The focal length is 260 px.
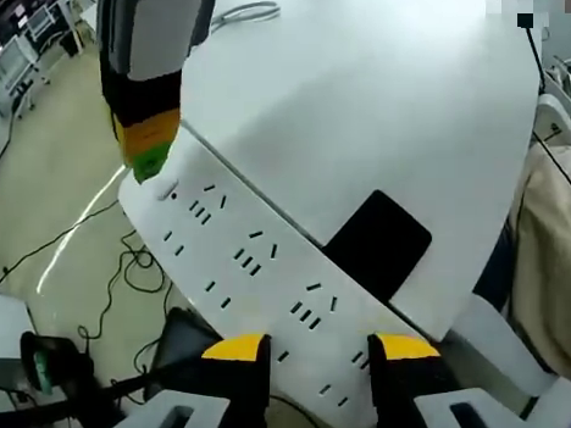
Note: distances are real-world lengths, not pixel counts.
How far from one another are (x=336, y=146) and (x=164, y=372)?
0.87 m

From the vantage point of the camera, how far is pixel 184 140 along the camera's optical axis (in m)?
0.16

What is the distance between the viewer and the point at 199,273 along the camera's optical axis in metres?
0.14

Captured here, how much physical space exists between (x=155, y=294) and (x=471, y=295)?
99.8 centimetres

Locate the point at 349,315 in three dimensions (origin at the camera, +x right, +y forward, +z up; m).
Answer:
(0.032, 0.121, -0.052)

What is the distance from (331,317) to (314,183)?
0.270 ft

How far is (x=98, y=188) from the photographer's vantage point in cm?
106.3

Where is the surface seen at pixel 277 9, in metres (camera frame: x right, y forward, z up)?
(-0.019, 0.241, 0.250)

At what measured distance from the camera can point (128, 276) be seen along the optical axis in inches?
35.64

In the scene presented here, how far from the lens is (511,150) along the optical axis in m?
0.16

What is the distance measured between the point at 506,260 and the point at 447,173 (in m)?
0.25

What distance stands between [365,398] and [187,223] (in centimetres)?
14.1

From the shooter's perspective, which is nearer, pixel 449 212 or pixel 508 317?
pixel 449 212

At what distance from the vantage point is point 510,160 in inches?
6.31

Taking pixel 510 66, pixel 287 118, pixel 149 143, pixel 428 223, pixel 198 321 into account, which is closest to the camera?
pixel 149 143

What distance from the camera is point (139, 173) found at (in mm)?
108

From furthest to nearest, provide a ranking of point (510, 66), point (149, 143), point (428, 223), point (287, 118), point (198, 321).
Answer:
point (198, 321), point (510, 66), point (287, 118), point (428, 223), point (149, 143)

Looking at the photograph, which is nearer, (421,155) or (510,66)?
(421,155)

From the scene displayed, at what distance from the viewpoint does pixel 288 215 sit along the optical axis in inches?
6.11

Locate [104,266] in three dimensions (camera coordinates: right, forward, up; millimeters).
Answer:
(-825, 926, -227)

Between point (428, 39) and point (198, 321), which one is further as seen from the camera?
point (198, 321)

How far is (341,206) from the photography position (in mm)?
154

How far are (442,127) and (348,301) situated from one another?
15.8 cm
